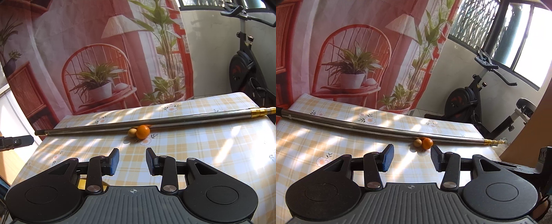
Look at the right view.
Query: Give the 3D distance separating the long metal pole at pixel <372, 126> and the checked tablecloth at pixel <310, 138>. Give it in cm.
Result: Roughly 18.9 cm
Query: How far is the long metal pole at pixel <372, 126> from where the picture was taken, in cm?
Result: Roughly 36.6 cm
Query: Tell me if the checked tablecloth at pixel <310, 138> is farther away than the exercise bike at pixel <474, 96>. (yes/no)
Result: No
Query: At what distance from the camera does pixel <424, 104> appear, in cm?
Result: Roughly 161.0 cm
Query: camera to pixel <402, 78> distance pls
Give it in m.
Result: Roughly 0.847 m
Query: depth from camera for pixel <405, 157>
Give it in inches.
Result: Roughly 13.7 in
